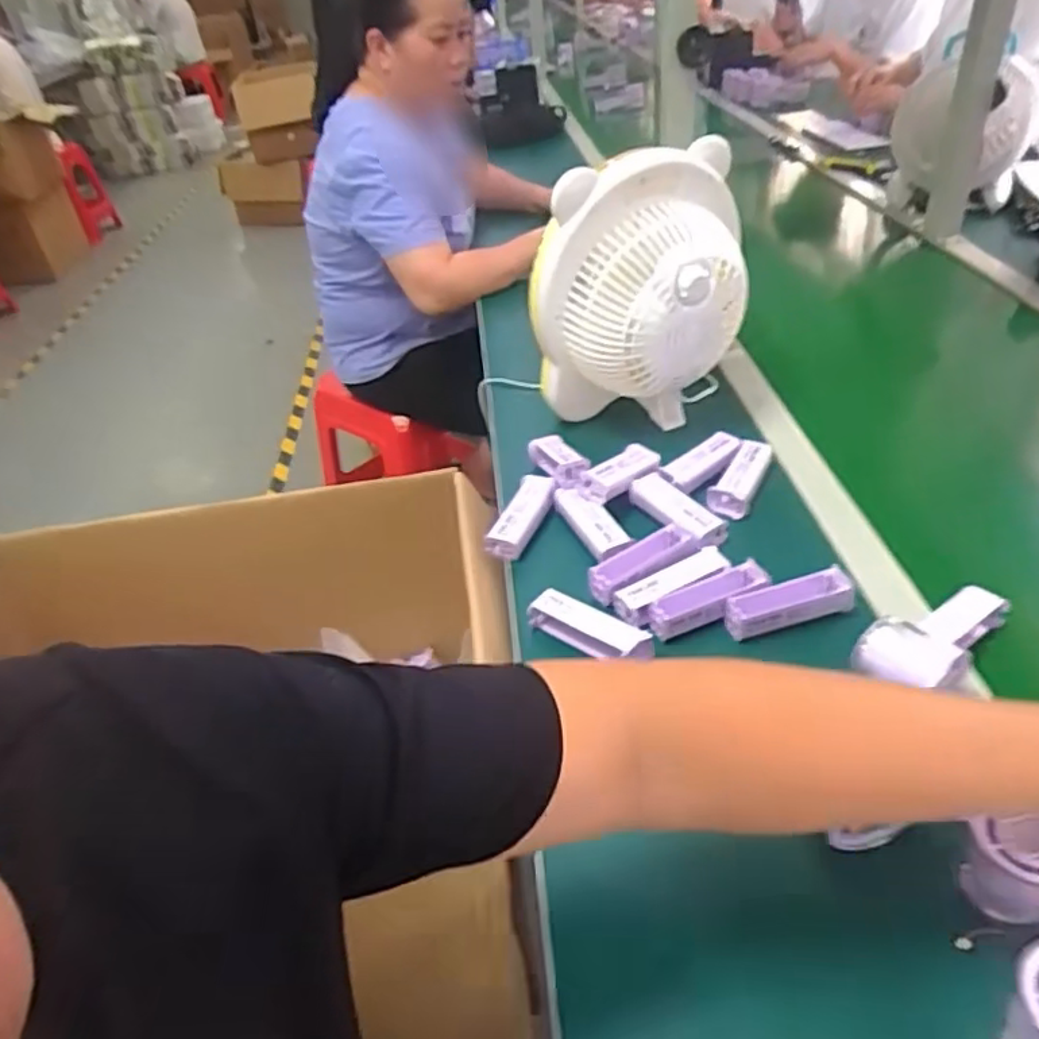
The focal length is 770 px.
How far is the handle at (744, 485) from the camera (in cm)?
77.7
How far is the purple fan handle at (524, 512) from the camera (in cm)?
76.3
